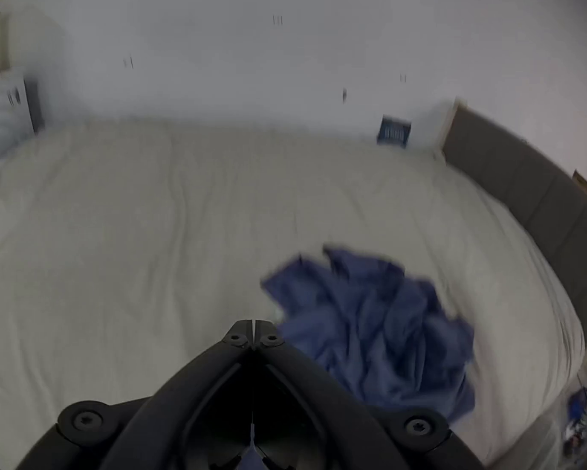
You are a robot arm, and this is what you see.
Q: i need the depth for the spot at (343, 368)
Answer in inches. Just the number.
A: 10.8
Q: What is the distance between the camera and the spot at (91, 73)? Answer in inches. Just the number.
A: 26.3
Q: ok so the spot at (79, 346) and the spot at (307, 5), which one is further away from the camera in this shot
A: spot at (307, 5)
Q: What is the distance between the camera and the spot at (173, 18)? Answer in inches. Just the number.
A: 24.3
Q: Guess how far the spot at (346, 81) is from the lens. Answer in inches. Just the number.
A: 35.8
